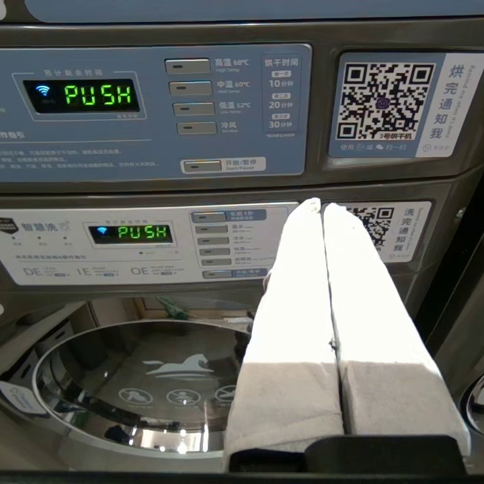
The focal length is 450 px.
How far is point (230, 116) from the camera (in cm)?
30.3
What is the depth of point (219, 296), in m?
0.466
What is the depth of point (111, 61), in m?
0.269
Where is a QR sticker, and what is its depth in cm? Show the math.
Location: (384, 88)
Opposite edges: (340, 100), (424, 102)
Span in the image = sqrt((424 - 340)^2 + (102 - 100)^2) = 84 px
Physical span: about 6.1 cm
Depth = focal length * physical span / span in the image = 450 * 6.1 / 84 = 32.7 cm
